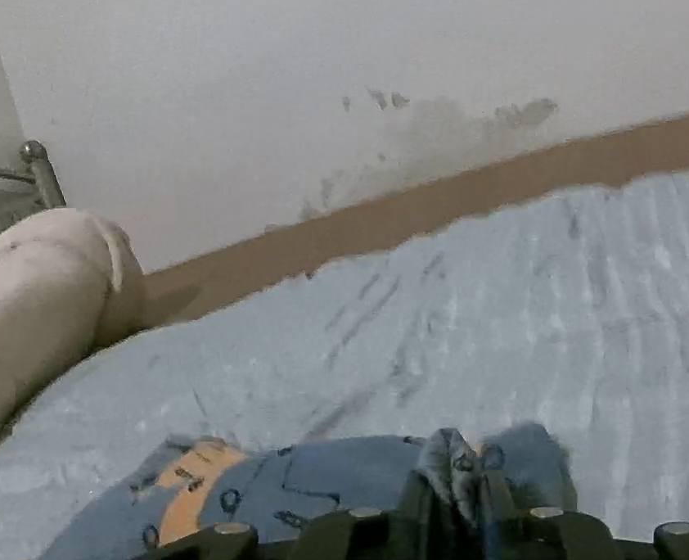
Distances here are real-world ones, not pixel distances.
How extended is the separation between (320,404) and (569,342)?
0.157 meters

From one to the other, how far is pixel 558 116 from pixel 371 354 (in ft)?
3.498

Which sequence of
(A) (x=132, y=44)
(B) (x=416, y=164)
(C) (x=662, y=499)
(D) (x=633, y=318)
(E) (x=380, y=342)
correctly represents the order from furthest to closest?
(A) (x=132, y=44) > (B) (x=416, y=164) > (E) (x=380, y=342) > (D) (x=633, y=318) > (C) (x=662, y=499)

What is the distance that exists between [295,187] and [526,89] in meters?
0.642

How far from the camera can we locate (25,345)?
77.9cm

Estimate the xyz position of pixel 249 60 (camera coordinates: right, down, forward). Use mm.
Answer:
(-263, -569, 1521)

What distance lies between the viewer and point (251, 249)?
4.895 ft

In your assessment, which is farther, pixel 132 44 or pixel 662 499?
pixel 132 44

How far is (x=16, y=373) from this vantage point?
2.449ft

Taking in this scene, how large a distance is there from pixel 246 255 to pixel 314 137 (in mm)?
346

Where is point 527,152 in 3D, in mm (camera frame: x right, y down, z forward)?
(409, -297, 1342)

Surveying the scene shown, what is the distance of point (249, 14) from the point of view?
4.829 feet

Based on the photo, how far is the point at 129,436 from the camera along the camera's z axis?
469 mm

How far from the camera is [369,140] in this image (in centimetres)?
148.4

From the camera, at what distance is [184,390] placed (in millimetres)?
517

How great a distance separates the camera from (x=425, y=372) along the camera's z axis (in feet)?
1.151

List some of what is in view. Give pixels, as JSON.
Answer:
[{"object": "pants", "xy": [319, 487]}]

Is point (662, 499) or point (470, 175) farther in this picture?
point (470, 175)
